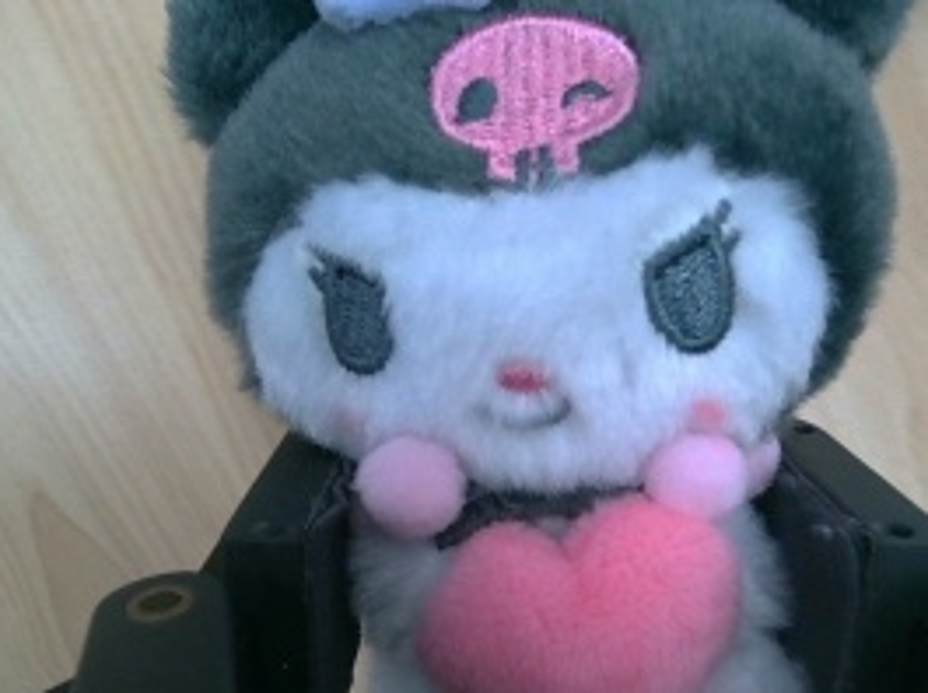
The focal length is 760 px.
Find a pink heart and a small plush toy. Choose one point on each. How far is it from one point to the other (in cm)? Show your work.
Pink heart: pixel (579, 624), depth: about 6.9 cm
Small plush toy: pixel (551, 194), depth: about 7.0 cm
Offset across the image: about 3.9 cm
Depth offset = 7.0 - 6.9 = 0.1 cm
Straight-line distance = sqrt(offset across the image^2 + depth offset^2) = sqrt(3.9^2 + 0.1^2) = 3.9 cm
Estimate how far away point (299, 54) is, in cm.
7.2
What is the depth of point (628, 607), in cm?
6.9
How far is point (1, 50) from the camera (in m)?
0.212
